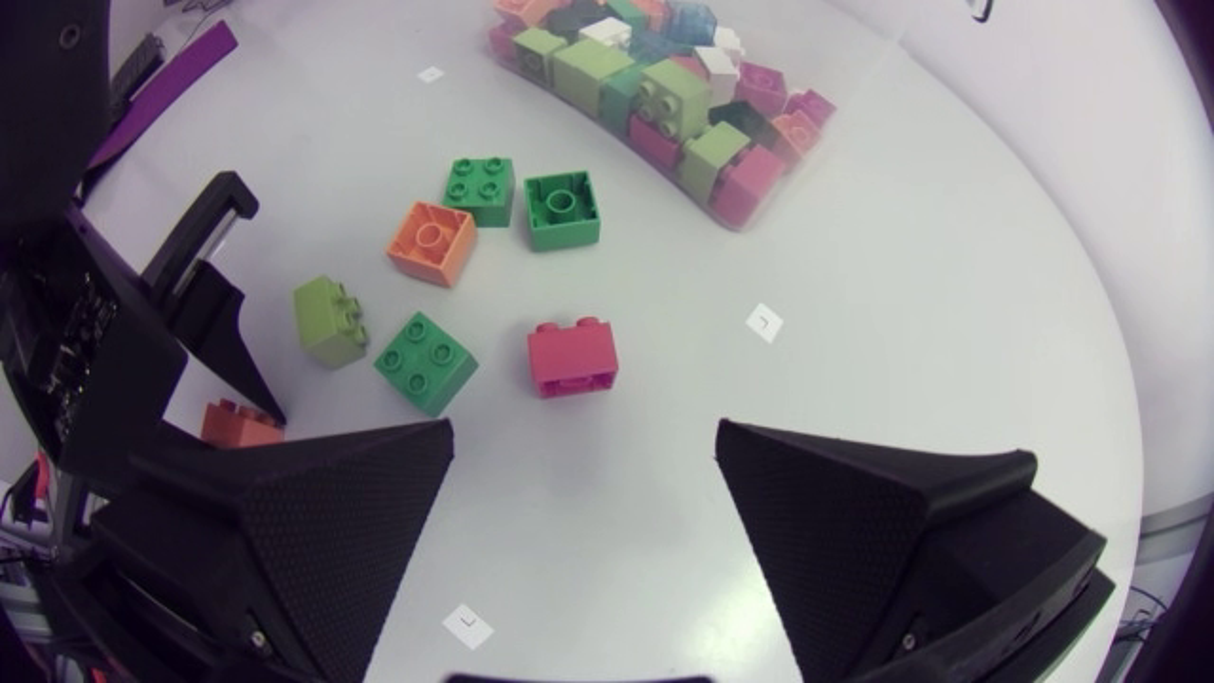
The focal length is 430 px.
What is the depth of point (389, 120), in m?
0.25
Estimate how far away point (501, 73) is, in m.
0.27
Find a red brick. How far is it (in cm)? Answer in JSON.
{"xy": [573, 355], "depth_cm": 15.8}
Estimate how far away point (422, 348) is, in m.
0.17
